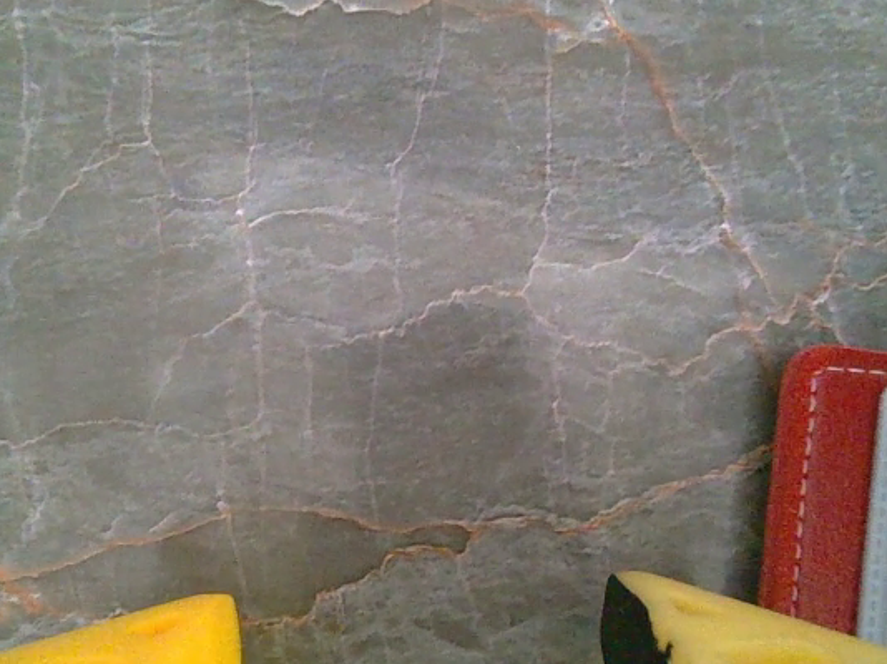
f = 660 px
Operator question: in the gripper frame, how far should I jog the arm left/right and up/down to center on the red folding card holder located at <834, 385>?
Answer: The gripper should go 5.8 cm to the right and 3.0 cm up.
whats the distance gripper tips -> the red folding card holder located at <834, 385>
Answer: 6.6 cm away.
